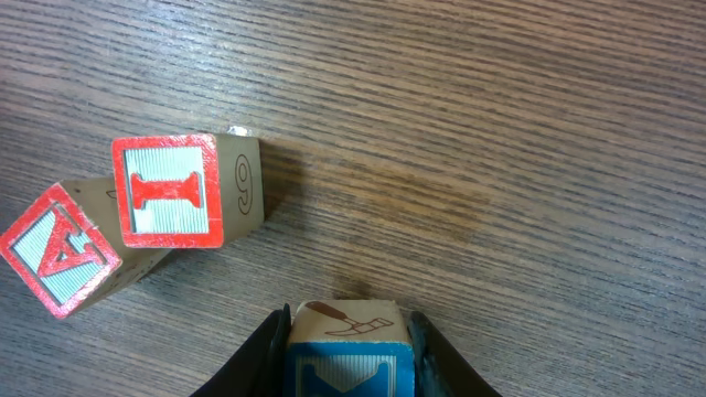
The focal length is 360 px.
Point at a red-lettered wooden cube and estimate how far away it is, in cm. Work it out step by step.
Position in the image: (188, 175)
Edge pixels: (185, 134), (191, 247)
Apparent span = sqrt((191 - 185)**2 + (247 - 134)**2) = 113 px
Actual span ~ 2.9 cm
Distance from the camera = focal length * actual span / apparent span = 360 * 2.9 / 113 = 9.2 cm
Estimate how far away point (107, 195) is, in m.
0.11
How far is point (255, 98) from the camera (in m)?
0.12
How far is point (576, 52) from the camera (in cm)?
10.5
